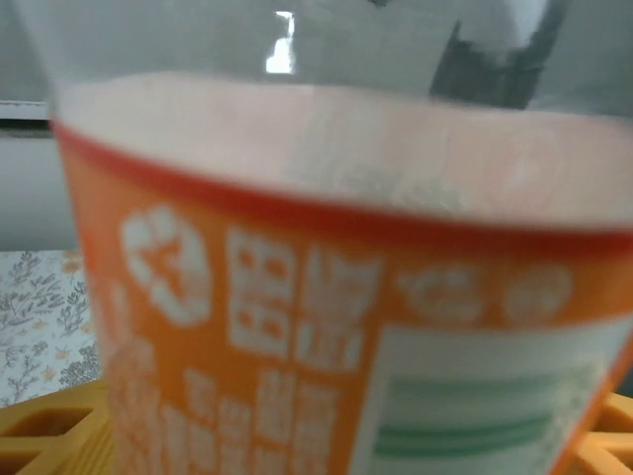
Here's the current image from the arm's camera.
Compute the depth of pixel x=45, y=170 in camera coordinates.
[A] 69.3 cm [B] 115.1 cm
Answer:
[A]
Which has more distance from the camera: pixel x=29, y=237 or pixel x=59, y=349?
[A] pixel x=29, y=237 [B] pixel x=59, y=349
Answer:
[A]
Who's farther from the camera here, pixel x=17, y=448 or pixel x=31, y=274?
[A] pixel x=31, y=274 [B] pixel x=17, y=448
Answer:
[A]
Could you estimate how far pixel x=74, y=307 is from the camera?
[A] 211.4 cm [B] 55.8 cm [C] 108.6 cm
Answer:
[B]
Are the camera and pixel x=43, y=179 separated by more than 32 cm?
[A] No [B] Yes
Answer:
[B]
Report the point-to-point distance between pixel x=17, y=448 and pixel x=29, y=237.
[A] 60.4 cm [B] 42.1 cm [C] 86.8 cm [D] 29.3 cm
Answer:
[C]
